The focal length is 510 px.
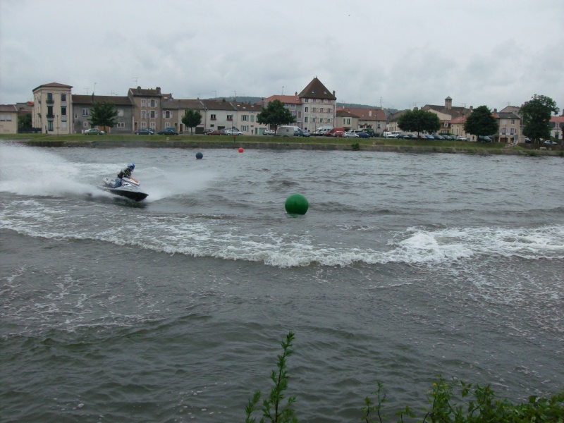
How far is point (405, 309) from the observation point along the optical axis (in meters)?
10.5

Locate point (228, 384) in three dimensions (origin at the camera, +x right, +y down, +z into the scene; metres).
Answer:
(-0.79, 2.56, 7.56)

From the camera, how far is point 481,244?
16344 millimetres

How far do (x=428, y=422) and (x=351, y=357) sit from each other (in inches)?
107

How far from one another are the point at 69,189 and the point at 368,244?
1780cm

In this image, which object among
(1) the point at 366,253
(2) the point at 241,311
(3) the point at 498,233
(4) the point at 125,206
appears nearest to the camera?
(2) the point at 241,311

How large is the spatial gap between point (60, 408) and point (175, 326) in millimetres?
2795

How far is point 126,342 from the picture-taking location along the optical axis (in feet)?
29.0

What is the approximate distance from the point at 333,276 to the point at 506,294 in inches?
157

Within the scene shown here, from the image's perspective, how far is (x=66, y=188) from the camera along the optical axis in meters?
27.1

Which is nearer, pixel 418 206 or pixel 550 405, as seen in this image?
pixel 550 405

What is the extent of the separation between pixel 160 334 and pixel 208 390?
7.00ft

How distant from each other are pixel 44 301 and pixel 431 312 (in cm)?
798

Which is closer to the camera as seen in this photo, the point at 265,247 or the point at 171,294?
the point at 171,294

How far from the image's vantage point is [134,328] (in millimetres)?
9398

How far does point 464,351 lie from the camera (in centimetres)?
867

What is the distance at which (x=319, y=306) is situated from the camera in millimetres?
10625

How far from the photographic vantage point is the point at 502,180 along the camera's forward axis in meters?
40.6

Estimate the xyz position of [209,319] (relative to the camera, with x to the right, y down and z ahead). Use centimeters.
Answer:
(-140, 208, 985)

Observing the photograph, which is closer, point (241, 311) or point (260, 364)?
point (260, 364)

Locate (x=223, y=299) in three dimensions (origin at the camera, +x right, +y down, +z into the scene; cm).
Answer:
(-126, 188, 1096)

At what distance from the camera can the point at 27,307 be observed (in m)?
10.3

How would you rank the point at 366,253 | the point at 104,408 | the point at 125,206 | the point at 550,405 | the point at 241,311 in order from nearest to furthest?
the point at 550,405 → the point at 104,408 → the point at 241,311 → the point at 366,253 → the point at 125,206
